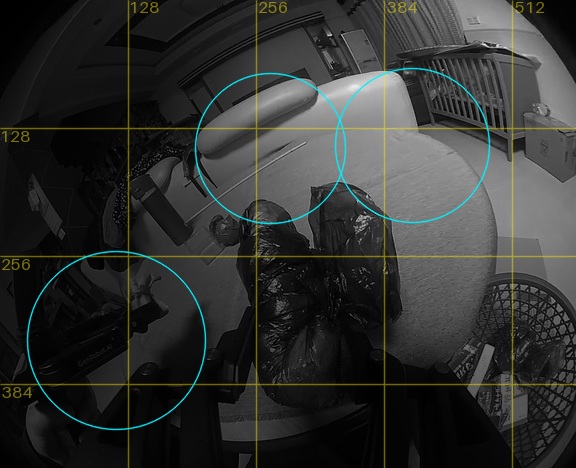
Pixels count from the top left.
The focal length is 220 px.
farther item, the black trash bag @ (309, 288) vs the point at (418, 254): point at (418, 254)
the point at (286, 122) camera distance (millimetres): 731
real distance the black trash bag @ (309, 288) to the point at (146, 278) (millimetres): 207
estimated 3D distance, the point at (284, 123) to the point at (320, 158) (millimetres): 331
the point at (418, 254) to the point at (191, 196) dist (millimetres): 966
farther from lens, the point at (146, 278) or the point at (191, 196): point at (191, 196)
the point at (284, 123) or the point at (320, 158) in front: point at (320, 158)
